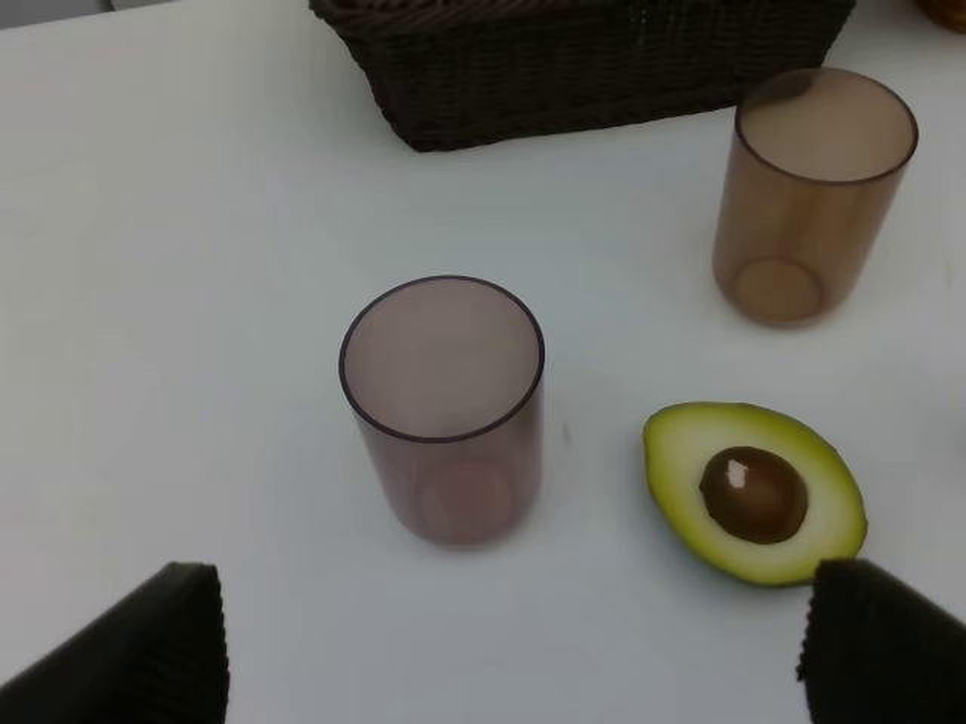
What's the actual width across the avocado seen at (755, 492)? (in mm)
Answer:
76
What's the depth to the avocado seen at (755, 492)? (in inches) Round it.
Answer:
13
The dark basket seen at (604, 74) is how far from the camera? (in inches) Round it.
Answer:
19
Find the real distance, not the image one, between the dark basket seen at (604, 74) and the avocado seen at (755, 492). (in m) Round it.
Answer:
0.25
